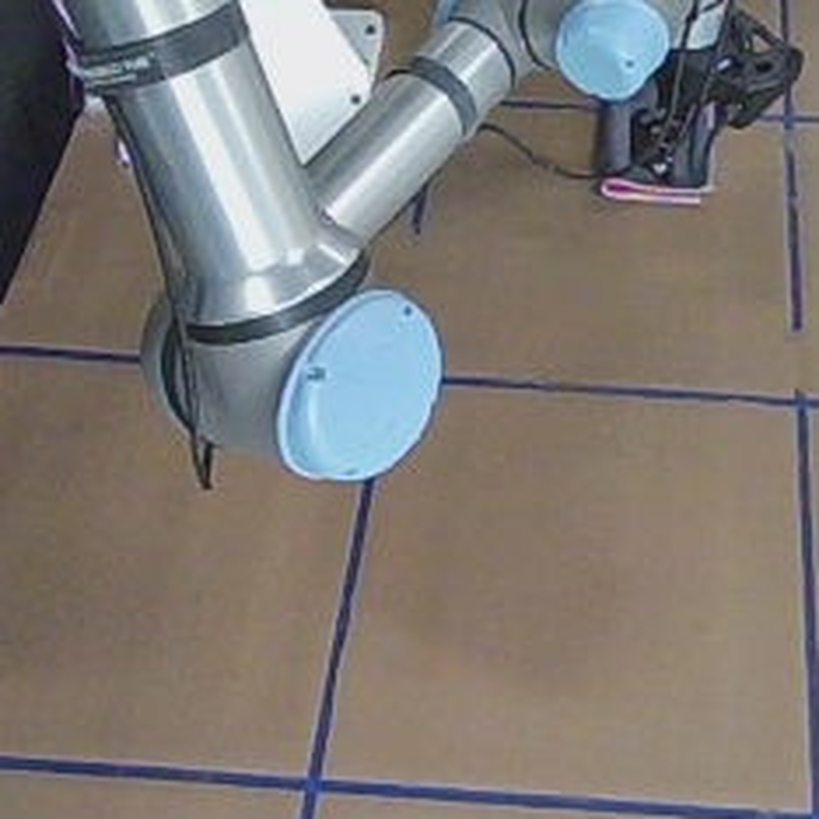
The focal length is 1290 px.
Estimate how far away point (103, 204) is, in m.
1.383
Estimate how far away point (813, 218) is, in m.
1.374
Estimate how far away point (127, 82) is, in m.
0.670
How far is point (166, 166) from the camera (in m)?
0.697
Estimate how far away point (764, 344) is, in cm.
127.5
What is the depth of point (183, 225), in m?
0.720
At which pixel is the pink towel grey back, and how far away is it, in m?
(670, 194), 1.394 m
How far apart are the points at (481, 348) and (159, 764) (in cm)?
48.6
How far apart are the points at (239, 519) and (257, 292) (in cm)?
47.6
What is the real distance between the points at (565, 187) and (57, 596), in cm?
66.1
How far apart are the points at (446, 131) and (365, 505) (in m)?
0.359
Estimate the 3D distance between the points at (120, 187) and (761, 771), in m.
0.908
